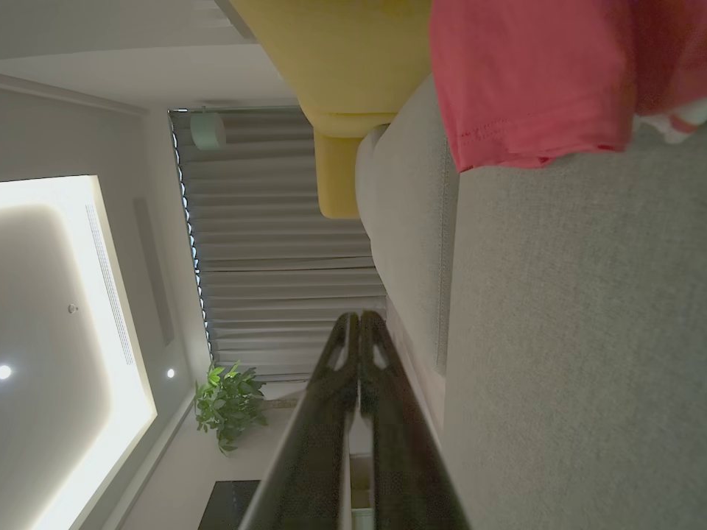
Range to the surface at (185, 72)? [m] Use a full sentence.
Looking through the camera, the surface at (185, 72) is about 2.09 meters away.
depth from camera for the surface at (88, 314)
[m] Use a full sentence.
The camera's distance to the surface at (88, 314) comes out to 2.87 meters.
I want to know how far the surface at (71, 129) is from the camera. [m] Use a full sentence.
Relative to the camera, the surface at (71, 129) sits at a depth of 2.58 meters.
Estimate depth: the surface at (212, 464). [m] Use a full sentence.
The camera sees the surface at (212, 464) at a depth of 3.07 meters.
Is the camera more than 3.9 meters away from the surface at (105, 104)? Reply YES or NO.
NO.
